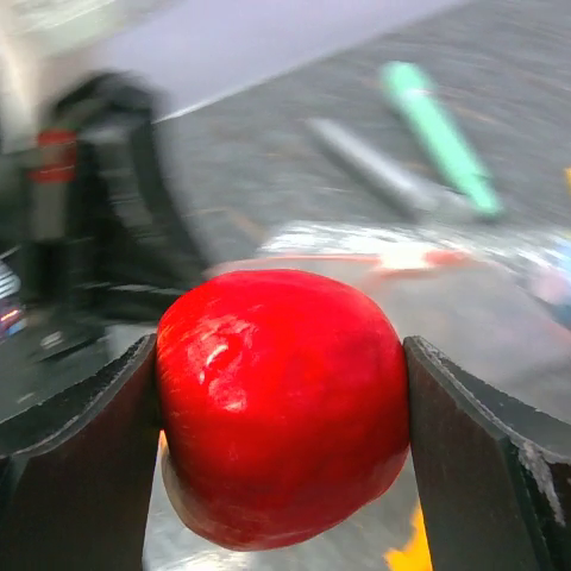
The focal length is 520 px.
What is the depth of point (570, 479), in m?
0.058
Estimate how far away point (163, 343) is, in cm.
12.9
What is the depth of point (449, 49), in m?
0.645
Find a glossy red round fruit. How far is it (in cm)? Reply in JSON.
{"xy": [282, 369], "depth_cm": 11.8}
